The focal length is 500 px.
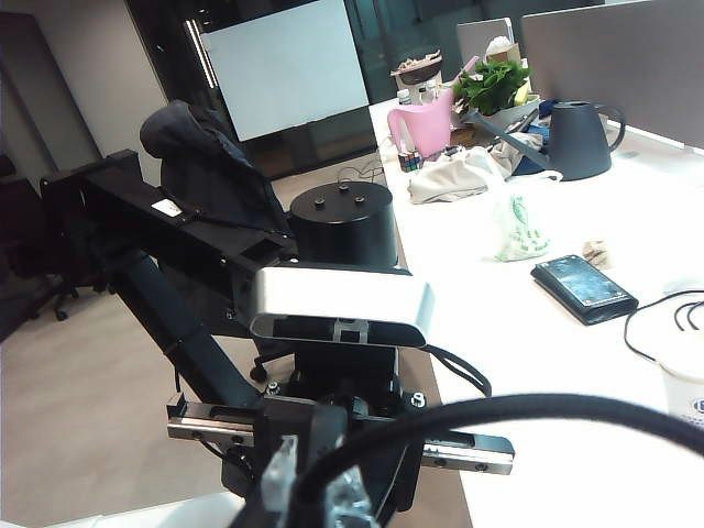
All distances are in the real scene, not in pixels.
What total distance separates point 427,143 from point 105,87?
4157 millimetres

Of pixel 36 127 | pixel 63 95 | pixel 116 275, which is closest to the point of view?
pixel 116 275

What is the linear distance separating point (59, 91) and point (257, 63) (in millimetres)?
1907

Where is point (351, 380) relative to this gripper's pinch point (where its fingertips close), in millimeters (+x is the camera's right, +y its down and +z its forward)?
(5, 26, 171)

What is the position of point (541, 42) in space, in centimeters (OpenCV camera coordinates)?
(67.7, -81.3, 185.8)

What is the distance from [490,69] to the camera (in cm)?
155.5

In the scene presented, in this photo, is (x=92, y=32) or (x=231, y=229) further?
(x=92, y=32)

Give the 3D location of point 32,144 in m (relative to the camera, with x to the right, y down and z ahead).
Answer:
(-2.669, -0.964, 4.110)

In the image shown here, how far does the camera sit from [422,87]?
204.8cm

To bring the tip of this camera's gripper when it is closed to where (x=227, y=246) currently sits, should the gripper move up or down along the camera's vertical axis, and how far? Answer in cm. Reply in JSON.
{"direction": "up", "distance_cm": 4.9}

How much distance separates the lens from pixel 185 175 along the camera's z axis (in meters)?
1.526

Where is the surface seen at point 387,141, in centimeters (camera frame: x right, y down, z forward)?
(13.4, -55.4, 228.7)

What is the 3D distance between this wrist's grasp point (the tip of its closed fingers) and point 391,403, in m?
0.182

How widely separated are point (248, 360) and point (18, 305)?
224.4cm

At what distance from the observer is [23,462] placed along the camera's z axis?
2058 millimetres

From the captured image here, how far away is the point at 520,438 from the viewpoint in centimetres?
56.5

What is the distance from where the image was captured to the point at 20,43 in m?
4.219

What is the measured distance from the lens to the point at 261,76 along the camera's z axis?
14.367ft

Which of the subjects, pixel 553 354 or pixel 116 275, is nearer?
pixel 116 275

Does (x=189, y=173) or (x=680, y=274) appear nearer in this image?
(x=680, y=274)

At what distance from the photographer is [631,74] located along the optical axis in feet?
4.335

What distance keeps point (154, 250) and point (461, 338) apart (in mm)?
490

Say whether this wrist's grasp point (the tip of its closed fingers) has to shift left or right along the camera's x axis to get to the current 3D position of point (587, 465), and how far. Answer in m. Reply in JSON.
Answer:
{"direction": "right", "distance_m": 0.242}

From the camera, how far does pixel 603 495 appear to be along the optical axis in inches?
18.76

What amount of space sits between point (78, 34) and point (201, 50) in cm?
109.7

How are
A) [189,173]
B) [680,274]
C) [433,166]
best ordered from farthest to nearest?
[189,173]
[433,166]
[680,274]

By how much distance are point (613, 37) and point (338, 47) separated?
10.921 ft
